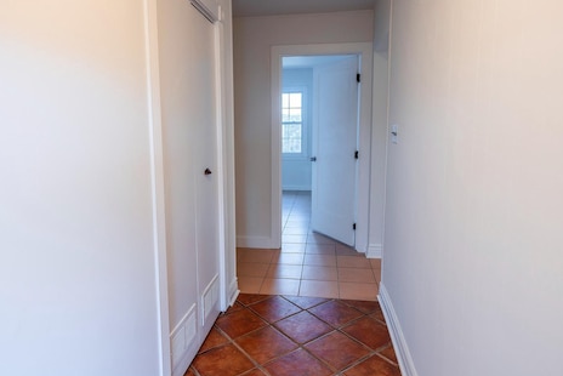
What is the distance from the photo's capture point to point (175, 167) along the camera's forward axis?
1.74m

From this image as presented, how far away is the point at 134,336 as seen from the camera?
137 cm

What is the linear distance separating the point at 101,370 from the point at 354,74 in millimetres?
3338

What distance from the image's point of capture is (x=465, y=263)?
1.20m

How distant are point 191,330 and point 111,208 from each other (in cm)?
111

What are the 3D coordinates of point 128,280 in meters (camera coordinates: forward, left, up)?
(1.31, 0.56, -0.34)

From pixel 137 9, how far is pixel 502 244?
142 cm

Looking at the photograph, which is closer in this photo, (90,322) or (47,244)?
(47,244)

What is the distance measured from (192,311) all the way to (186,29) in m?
1.53

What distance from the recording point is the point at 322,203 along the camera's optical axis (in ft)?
14.4

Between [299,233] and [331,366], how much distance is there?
98.5 inches

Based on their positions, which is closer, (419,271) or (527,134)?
(527,134)

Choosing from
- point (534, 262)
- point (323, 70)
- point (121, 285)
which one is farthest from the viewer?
point (323, 70)

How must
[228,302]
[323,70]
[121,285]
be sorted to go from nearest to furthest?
[121,285] < [228,302] < [323,70]

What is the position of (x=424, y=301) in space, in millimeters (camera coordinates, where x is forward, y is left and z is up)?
(1677, -646, -513)

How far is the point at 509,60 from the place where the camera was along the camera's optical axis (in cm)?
91

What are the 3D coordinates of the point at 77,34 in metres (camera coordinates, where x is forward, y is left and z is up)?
(0.98, 0.58, 0.44)

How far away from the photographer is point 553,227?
76cm

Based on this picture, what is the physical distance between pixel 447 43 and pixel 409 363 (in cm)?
153

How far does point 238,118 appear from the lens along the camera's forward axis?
12.3 ft

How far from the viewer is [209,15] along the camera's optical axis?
2.14 metres

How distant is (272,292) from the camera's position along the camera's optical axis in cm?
292

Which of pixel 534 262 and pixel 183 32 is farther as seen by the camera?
pixel 183 32
